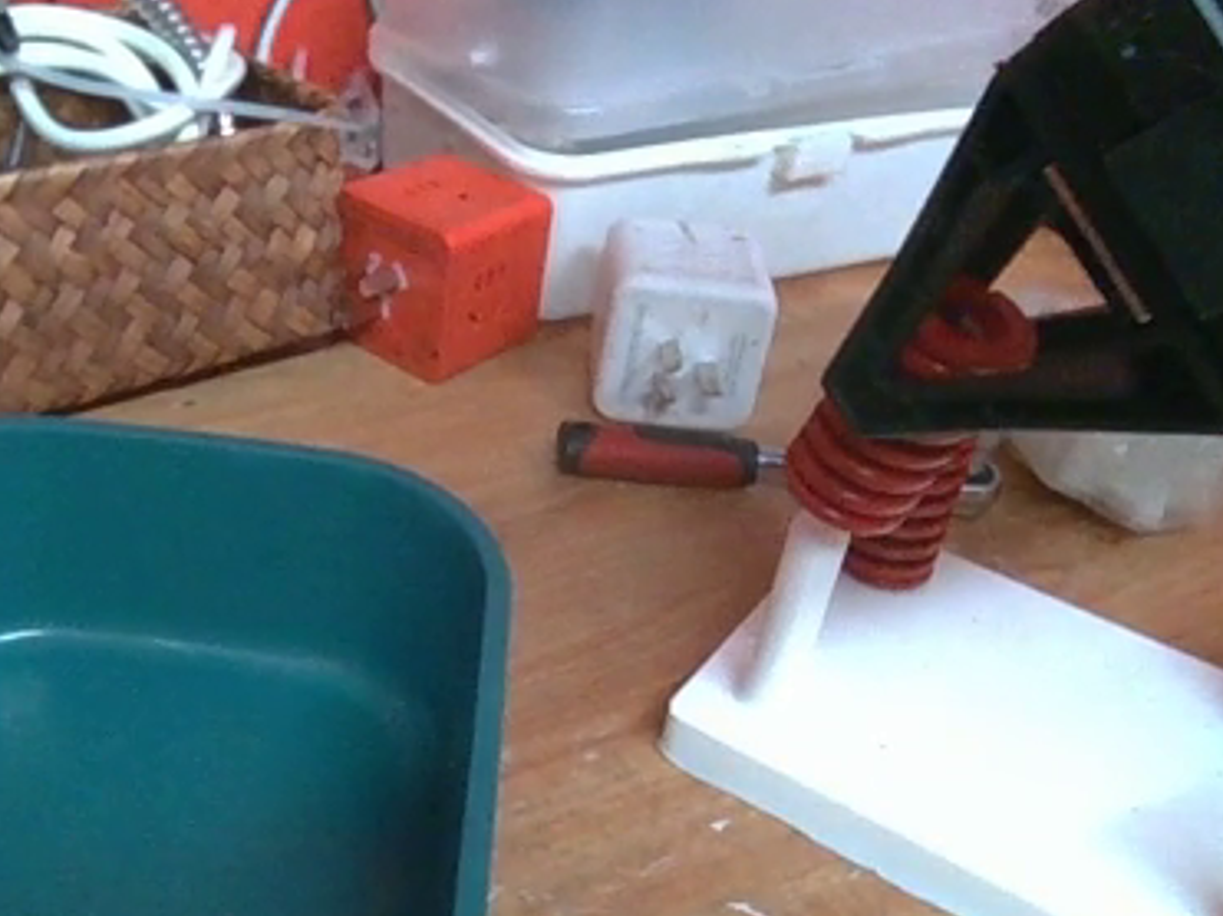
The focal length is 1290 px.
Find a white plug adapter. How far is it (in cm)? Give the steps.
Pixel: (687, 298)
Opposite edges: (595, 324), (773, 324)
Apparent span = 773 − 595 = 178 px
Real span ≈ 6.0 cm
Distance = focal length × real span ÷ apparent span = 1290 × 6.0 ÷ 178 = 43.5 cm
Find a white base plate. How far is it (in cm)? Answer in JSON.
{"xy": [1023, 759], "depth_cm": 32.3}
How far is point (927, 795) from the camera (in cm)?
31.0
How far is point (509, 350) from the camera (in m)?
0.502
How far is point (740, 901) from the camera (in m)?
0.300
